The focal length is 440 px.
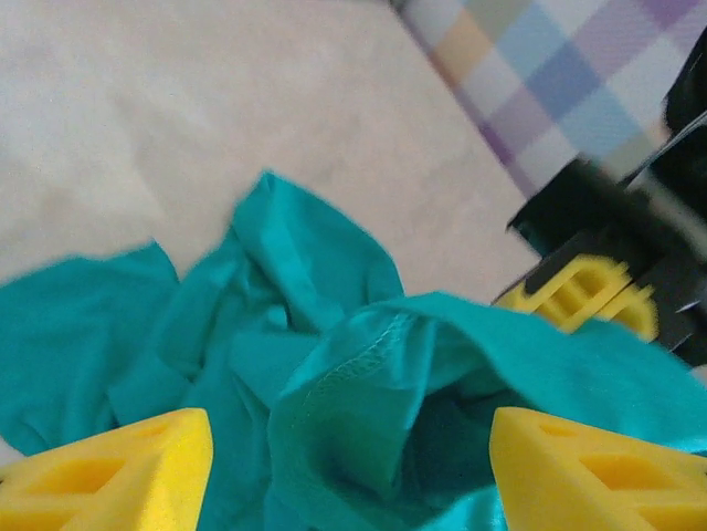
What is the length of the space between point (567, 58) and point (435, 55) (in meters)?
0.245

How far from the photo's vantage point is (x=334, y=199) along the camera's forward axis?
0.494 meters

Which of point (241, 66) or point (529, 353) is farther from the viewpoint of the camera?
point (241, 66)

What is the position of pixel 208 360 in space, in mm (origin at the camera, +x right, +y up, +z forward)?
(-103, -69, 321)

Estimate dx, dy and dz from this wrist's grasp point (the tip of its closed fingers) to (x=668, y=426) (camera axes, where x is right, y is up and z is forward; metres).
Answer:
(0.079, -0.004, 0.013)

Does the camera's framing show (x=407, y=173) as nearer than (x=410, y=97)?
Yes

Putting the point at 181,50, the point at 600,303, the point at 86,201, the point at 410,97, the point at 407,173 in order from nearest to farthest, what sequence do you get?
the point at 600,303 → the point at 86,201 → the point at 181,50 → the point at 407,173 → the point at 410,97

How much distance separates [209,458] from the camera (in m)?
0.094

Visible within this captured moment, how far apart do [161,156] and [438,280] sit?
12.81 inches

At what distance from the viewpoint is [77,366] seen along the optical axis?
0.288 meters

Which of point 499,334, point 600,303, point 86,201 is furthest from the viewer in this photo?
point 86,201

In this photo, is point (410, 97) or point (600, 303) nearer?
point (600, 303)

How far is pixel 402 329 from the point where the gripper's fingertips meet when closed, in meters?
0.030

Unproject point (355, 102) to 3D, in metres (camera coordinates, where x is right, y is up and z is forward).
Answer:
(0.011, 0.228, 0.599)

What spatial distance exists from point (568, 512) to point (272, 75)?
0.566m

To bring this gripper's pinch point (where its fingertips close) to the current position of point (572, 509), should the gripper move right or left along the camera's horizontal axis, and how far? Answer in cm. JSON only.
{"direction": "right", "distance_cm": 3.2}

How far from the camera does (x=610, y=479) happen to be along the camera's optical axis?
7.2cm

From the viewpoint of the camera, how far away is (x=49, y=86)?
0.389m

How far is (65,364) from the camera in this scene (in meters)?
0.290

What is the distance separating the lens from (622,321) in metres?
0.162

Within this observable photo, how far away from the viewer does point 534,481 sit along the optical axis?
7.4 centimetres

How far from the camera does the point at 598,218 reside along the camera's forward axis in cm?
18.1

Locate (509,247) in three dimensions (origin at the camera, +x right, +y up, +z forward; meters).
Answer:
(0.231, 0.028, 0.615)

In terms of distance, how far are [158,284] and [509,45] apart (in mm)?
681

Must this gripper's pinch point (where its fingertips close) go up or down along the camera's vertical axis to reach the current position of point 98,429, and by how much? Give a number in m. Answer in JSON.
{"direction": "down", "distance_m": 0.064}

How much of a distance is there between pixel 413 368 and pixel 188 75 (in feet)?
1.556

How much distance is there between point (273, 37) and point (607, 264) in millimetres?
553
